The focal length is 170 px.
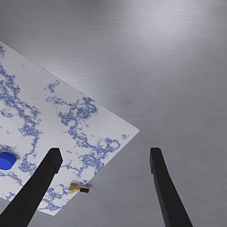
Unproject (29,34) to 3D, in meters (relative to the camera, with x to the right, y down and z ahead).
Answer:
(-0.093, -0.089, 0.197)

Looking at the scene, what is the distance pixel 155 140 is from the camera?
265 millimetres

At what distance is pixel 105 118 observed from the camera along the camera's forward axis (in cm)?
24.9

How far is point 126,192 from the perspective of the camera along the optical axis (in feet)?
1.117

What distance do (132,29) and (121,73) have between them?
5.2 centimetres

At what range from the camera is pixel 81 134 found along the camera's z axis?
26.7 centimetres

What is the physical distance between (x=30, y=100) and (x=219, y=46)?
0.252 metres

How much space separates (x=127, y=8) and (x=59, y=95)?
13.7 centimetres

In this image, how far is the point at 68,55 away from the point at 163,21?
0.379 feet

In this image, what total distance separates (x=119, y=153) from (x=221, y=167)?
189 mm

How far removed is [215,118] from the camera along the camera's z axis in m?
0.236

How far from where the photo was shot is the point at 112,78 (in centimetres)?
21.6

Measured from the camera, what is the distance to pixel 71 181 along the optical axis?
0.329 metres

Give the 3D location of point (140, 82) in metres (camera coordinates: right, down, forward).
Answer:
(0.036, -0.040, 0.216)

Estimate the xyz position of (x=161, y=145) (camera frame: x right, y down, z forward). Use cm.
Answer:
(7.9, 5.3, 27.0)

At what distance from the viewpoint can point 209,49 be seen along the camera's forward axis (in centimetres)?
18.8

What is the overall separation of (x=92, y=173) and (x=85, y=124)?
0.111 metres

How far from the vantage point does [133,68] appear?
8.15 inches
